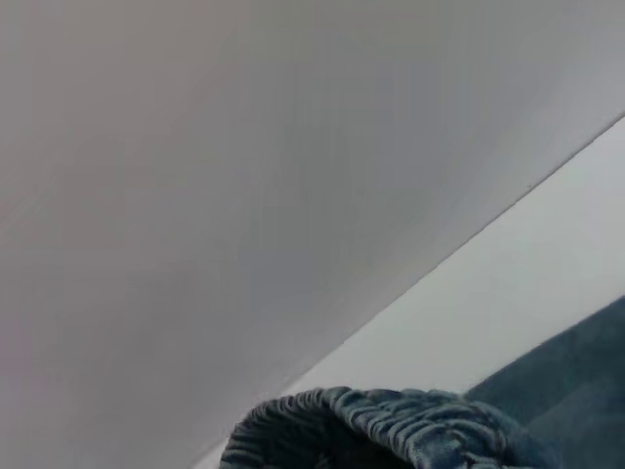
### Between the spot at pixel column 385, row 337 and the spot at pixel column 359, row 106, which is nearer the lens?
The spot at pixel column 359, row 106

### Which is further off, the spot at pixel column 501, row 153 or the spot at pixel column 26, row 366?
The spot at pixel column 501, row 153

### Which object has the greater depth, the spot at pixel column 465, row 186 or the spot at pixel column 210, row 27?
The spot at pixel column 465, row 186

